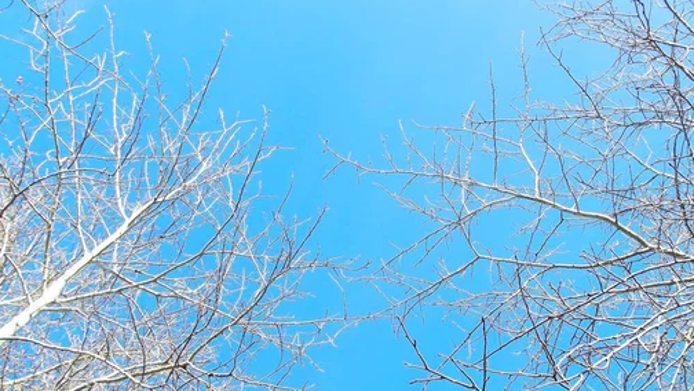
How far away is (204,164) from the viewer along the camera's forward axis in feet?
16.1

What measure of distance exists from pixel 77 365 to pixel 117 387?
38.5 inches

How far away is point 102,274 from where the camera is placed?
4853 millimetres

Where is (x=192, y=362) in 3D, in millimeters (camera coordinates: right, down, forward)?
(-790, 853, 3171)

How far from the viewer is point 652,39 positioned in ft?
7.71

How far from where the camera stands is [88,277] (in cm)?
492

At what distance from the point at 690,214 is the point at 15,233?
14.8 feet

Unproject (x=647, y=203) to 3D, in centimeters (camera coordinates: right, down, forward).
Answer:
(139, 4, 285)

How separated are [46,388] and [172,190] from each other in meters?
1.74

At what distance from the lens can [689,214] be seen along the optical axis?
2.86 m

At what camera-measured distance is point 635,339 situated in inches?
84.1

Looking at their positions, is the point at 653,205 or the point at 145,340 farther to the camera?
the point at 145,340

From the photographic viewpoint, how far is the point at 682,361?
231 centimetres

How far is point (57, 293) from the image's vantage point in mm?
3831

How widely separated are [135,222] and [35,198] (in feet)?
3.02

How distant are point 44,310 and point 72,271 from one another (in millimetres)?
364

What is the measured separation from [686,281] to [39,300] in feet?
11.6

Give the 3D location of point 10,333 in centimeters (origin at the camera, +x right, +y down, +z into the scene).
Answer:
(-187, 77, 347)

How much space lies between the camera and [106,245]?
4.15 metres
